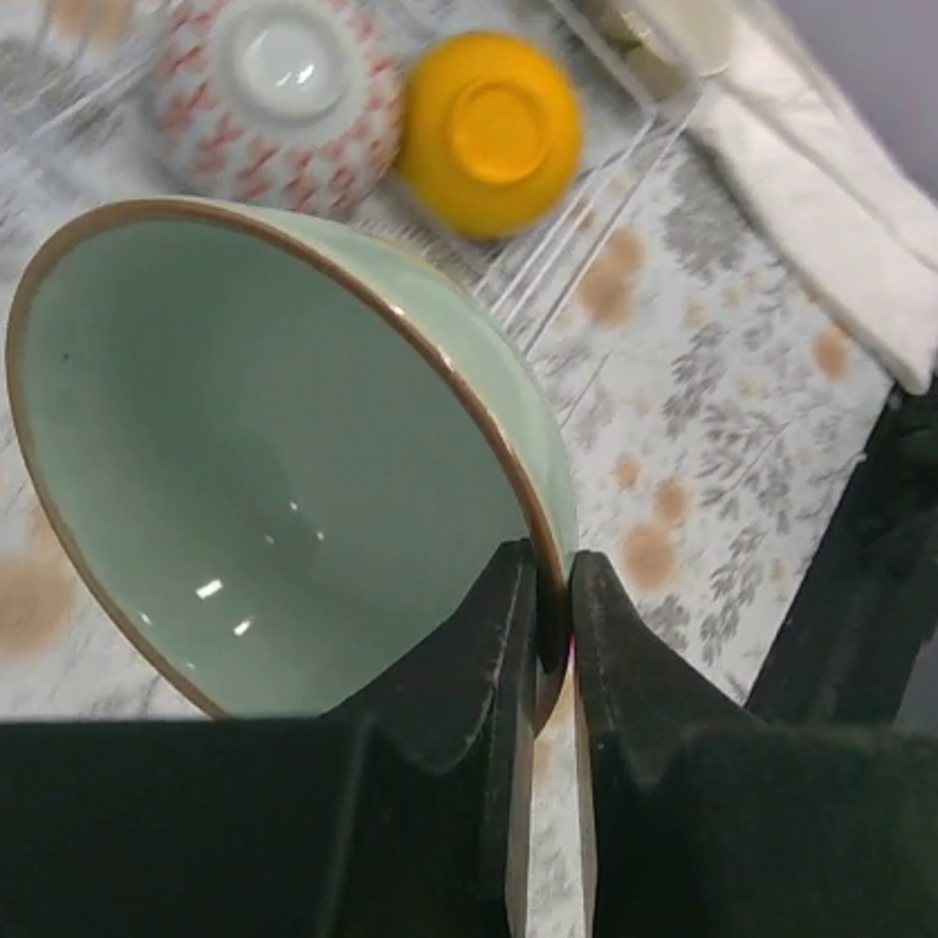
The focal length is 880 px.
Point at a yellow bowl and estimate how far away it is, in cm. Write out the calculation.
Pixel: (492, 146)
Endpoints: (478, 239), (505, 34)
Span in the image = sqrt((505 - 478)^2 + (239 - 34)^2) = 207 px
Physical span ≈ 10.8 cm
Depth = focal length * physical span / span in the image = 880 * 10.8 / 207 = 45.9 cm
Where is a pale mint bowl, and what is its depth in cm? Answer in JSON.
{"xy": [288, 440], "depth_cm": 17.9}
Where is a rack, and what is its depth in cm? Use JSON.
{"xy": [32, 12], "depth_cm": 41.1}
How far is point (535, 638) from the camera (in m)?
0.132
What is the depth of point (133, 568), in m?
0.178
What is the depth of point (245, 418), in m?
0.177
